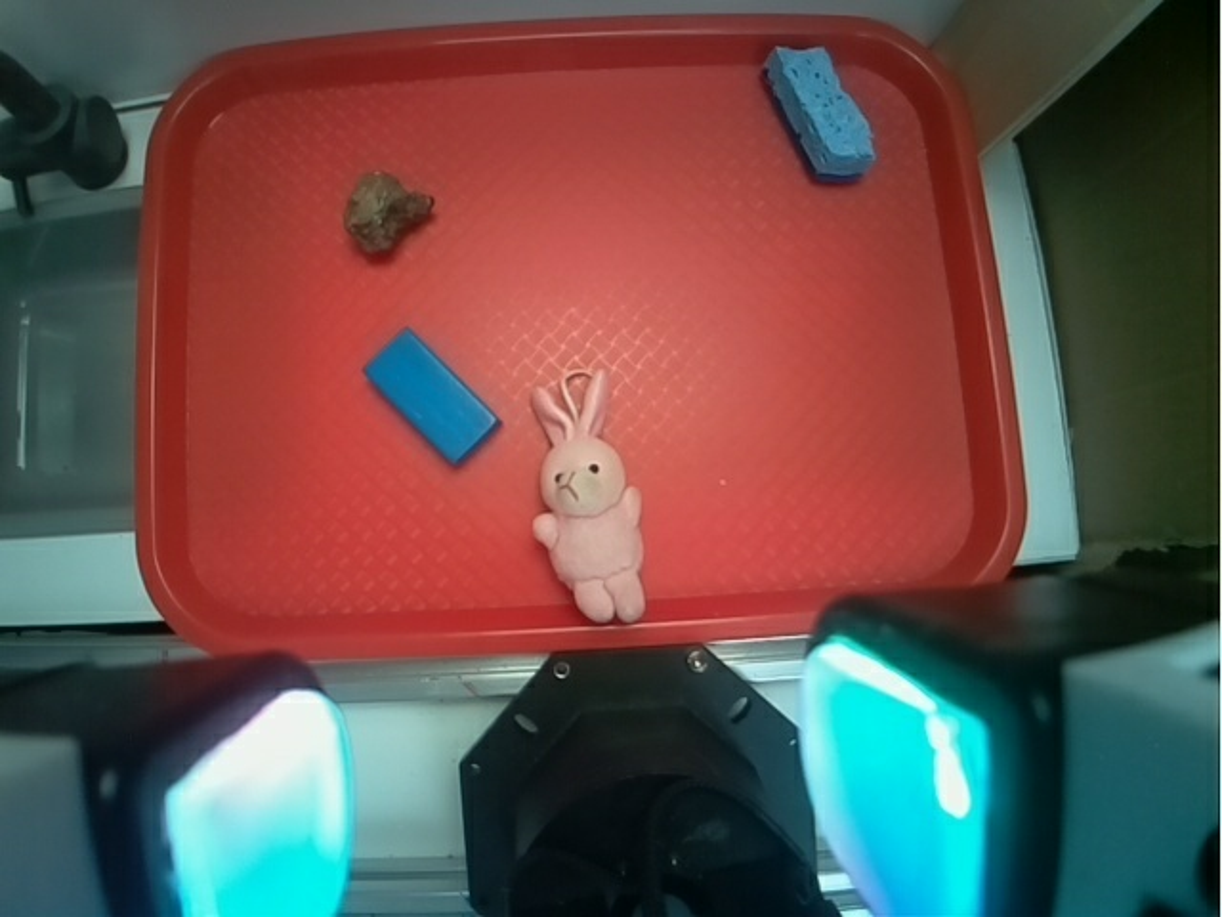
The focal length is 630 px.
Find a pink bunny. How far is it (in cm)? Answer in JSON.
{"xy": [592, 526], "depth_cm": 25.1}
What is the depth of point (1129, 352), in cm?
26.2
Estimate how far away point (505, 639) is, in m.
0.26
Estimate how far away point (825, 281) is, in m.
0.29
